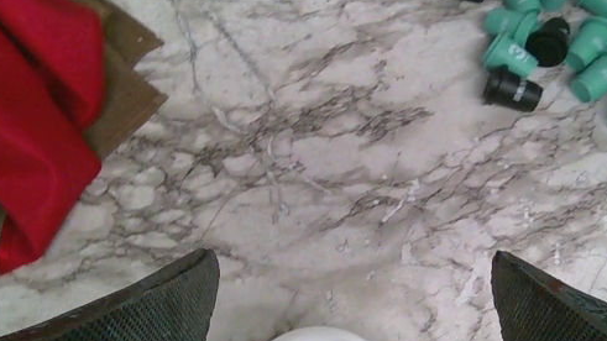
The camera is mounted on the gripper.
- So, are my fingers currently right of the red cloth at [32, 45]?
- yes
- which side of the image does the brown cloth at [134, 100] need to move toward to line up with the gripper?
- right
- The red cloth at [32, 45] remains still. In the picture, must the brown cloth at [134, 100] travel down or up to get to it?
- up
